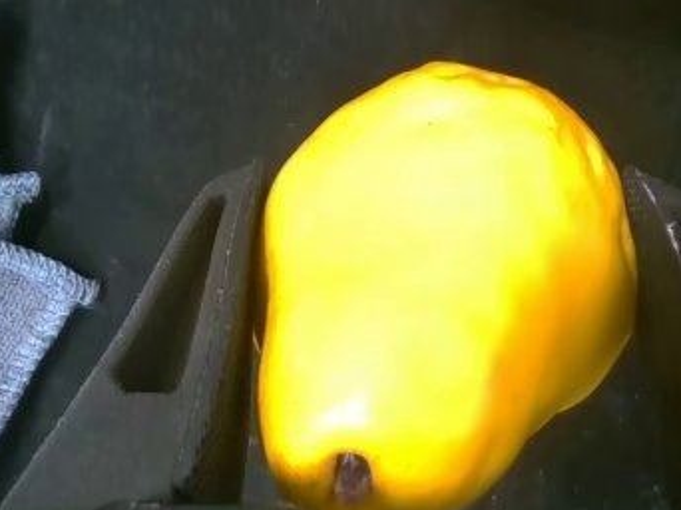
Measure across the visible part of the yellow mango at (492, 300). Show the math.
Physical span ≈ 6.5 cm
Endpoints: (267, 294), (634, 304)
Span in the image = √((634 - 267)² + (304 - 294)²) = 367 px
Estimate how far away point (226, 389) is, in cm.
8.9
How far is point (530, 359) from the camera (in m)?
0.095
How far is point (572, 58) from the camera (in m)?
0.136
